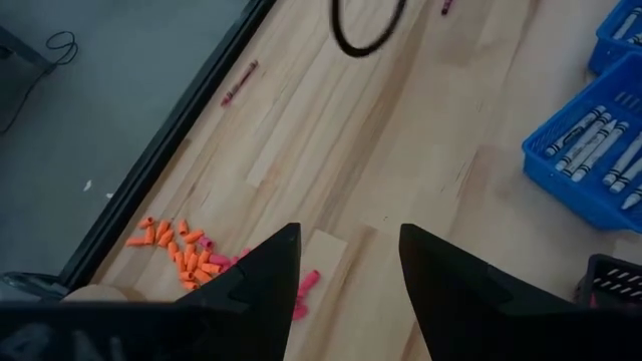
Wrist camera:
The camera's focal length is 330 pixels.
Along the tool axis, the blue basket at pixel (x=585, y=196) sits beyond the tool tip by 16.4 centimetres.
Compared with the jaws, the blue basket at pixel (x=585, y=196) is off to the right.
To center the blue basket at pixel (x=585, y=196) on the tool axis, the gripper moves 21.8 centimetres to the right and 5.1 centimetres down.
